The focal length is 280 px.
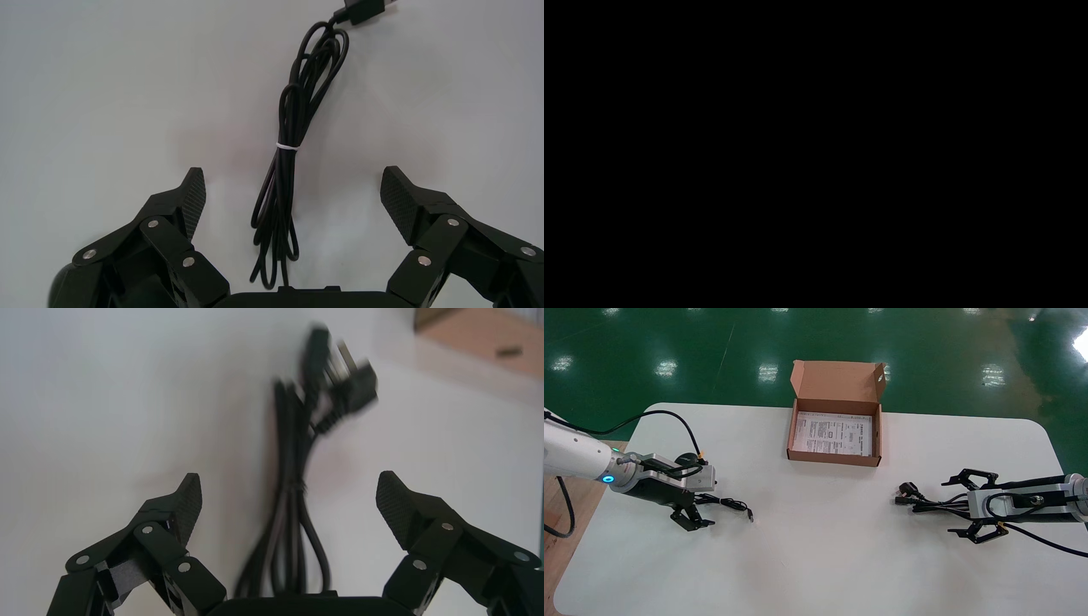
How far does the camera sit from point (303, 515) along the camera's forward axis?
0.598 feet

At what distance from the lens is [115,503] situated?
163 millimetres

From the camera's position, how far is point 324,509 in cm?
20.9

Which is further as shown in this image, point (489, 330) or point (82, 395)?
point (489, 330)

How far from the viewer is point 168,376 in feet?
0.568

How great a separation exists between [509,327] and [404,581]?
242 millimetres

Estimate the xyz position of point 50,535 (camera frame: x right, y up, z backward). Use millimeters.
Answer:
(-122, -39, -151)

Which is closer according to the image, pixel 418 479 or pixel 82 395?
pixel 82 395

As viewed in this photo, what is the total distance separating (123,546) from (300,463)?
0.383ft

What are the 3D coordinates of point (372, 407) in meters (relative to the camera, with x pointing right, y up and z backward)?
(0.080, 0.047, -0.226)

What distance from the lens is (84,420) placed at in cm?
15.7

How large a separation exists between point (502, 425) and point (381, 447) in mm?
155

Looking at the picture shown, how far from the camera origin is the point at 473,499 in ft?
0.868

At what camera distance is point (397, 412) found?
23.5 centimetres

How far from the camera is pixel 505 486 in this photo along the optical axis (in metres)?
0.281

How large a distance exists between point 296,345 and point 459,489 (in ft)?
0.655

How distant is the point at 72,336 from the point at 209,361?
0.076 metres

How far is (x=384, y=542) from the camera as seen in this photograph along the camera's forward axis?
0.230 m

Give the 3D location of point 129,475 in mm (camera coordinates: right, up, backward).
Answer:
(-86, -6, -166)

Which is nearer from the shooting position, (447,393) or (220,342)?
(220,342)

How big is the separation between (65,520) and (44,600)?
4.4cm
